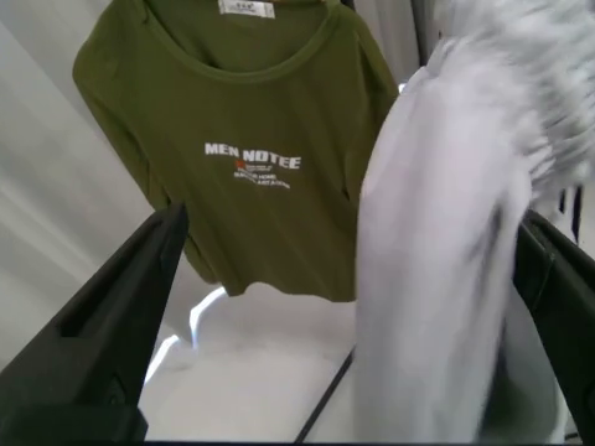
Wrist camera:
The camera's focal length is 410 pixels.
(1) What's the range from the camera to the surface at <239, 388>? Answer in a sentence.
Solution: The z-distance from the camera to the surface at <239, 388> is 1235 millimetres.
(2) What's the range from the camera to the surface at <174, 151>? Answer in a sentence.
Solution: The z-distance from the camera to the surface at <174, 151> is 572 millimetres.
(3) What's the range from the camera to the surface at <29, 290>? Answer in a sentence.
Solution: The z-distance from the camera to the surface at <29, 290> is 1033 millimetres.
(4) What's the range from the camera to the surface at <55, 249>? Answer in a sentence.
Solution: The z-distance from the camera to the surface at <55, 249> is 1045 millimetres.
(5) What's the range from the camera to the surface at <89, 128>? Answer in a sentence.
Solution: The z-distance from the camera to the surface at <89, 128> is 1023 millimetres.
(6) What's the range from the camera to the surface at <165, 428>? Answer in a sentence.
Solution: The z-distance from the camera to the surface at <165, 428> is 1234 millimetres.
